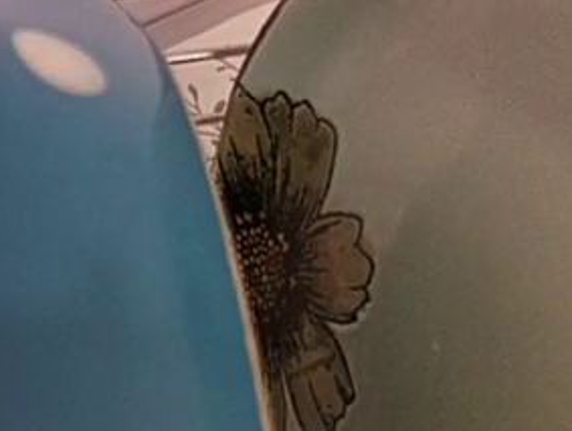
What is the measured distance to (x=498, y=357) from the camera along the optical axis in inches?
4.26

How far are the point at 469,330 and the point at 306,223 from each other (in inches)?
2.18

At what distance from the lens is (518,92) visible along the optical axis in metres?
0.096

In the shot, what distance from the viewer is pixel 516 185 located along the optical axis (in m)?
0.101

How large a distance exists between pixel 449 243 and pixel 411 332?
0.074 feet

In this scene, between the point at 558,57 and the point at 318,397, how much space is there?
0.106 meters

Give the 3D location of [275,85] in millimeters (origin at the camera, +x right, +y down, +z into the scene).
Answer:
(-2, -30, 159)

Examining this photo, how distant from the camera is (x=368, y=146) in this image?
0.448 ft

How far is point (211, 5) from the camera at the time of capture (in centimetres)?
32.5

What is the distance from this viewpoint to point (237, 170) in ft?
0.585

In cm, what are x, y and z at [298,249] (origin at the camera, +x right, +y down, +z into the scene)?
(0.3, 0.8, 16.4)

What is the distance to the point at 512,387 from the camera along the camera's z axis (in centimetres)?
10.5

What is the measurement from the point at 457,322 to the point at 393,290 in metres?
0.021

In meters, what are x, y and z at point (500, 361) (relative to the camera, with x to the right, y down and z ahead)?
(0.035, 0.023, 0.108)

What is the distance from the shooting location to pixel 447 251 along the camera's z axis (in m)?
0.119

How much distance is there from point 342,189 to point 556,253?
0.060 m

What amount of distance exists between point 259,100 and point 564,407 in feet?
0.334

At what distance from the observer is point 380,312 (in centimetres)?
14.1
